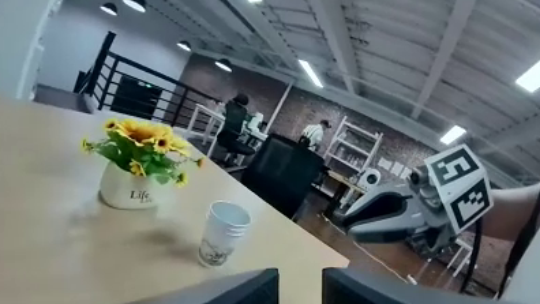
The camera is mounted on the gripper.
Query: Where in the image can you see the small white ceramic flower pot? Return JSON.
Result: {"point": [132, 195]}
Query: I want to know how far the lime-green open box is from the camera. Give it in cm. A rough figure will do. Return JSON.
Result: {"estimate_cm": null}
